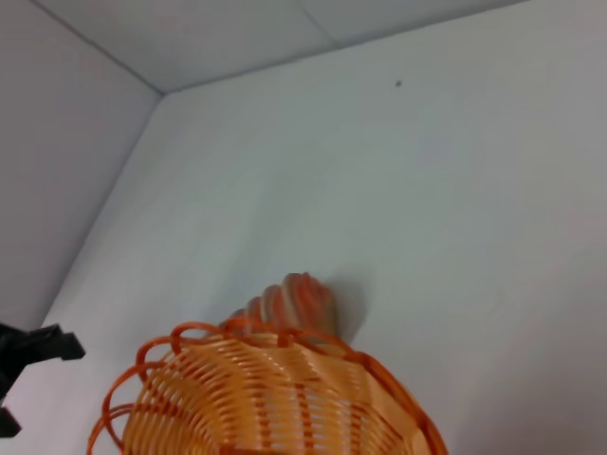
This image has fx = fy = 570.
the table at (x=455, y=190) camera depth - 14.7 inches
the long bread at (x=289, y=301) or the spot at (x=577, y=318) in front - the spot at (x=577, y=318)
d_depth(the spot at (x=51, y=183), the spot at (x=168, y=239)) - 5.9 inches
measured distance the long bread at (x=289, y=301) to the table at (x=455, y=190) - 5.2 inches
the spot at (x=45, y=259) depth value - 31.4 inches
